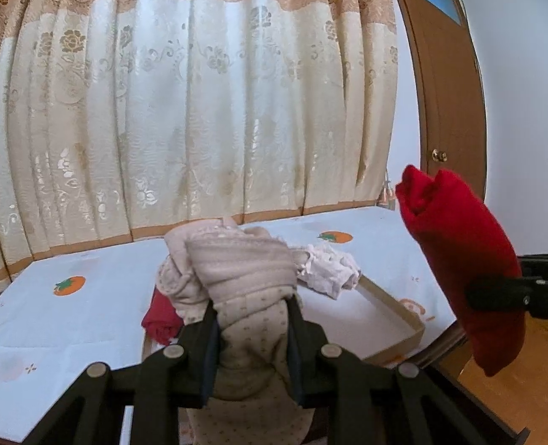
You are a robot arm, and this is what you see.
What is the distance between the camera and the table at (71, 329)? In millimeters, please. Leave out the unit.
266
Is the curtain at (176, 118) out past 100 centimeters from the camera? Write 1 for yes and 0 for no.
0
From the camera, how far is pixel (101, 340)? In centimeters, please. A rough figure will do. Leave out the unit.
26
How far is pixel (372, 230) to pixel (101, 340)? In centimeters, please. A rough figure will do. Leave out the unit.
63
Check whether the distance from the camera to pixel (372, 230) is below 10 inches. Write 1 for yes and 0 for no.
0
